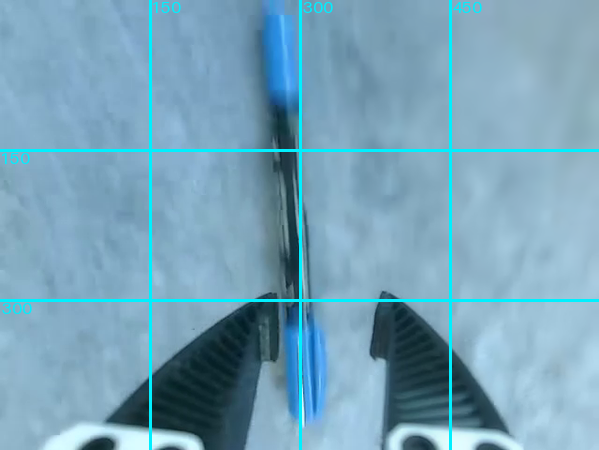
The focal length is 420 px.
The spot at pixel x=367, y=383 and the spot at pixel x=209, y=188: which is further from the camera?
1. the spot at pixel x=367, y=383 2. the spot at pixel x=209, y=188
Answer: 1
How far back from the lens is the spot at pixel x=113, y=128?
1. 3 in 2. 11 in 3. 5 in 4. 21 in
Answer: 3
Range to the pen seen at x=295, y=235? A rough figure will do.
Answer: 6 in
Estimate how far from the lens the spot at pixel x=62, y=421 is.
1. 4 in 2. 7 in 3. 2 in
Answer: 2
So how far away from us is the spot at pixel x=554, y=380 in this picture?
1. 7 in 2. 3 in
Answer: 1
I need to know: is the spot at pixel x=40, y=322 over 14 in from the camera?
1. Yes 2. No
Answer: 2
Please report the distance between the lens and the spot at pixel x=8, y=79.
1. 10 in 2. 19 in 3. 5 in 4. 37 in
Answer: 3
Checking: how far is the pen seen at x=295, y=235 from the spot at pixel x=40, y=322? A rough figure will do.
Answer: 4 in
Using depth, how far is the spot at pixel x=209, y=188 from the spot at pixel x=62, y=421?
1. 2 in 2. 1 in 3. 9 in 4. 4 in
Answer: 4
